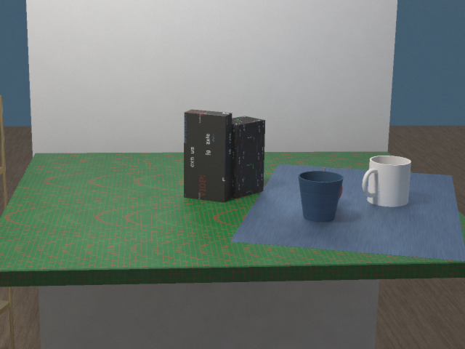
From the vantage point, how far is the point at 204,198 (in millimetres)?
1829

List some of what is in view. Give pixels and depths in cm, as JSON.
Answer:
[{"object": "cup", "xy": [320, 194], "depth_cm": 167.2}, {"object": "mug", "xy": [387, 181], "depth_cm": 179.5}]

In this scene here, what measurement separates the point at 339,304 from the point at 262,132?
78.3 cm

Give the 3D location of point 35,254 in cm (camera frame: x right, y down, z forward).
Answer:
(-34.2, 13.8, 149.1)

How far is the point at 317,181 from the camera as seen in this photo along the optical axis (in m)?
1.75

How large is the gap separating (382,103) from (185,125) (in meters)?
0.72

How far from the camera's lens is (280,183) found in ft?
6.47

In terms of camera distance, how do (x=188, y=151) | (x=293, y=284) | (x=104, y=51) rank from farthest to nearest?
(x=293, y=284) → (x=104, y=51) → (x=188, y=151)

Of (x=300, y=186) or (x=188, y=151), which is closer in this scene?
(x=300, y=186)

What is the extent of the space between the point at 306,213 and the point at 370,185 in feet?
0.66

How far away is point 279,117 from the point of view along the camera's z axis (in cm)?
229.6

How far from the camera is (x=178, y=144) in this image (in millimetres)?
2287

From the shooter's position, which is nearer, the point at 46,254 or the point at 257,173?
the point at 46,254

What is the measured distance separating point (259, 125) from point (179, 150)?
482 millimetres

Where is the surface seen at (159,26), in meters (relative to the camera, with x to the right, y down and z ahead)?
(-0.188, -0.380, 2.204)

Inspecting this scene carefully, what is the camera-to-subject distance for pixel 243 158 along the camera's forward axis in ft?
6.03

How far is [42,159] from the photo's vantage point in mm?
2156

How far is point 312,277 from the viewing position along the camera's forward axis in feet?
4.82
